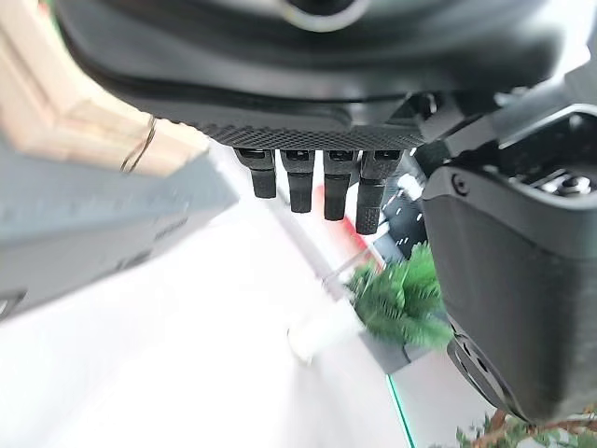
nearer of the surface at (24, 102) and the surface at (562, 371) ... The surface at (562, 371).
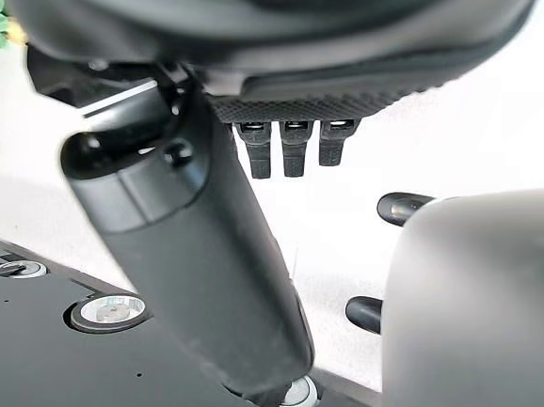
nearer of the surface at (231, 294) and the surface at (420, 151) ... The surface at (231, 294).
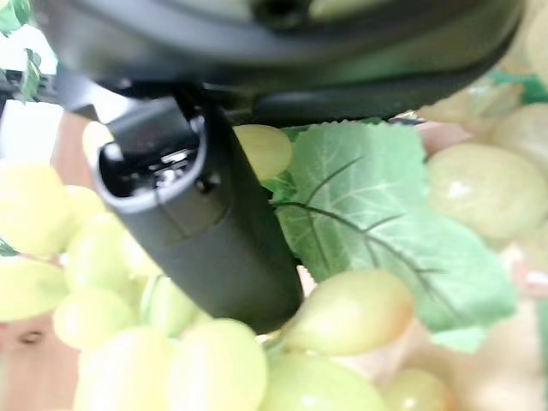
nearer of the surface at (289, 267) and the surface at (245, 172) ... The surface at (245, 172).
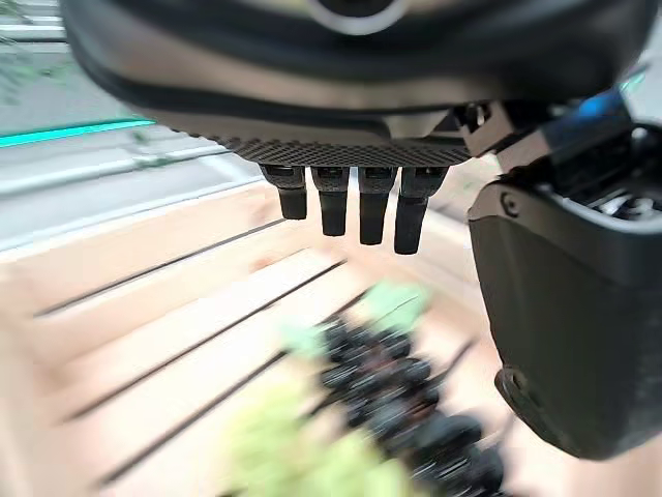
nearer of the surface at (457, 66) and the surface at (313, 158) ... The surface at (457, 66).
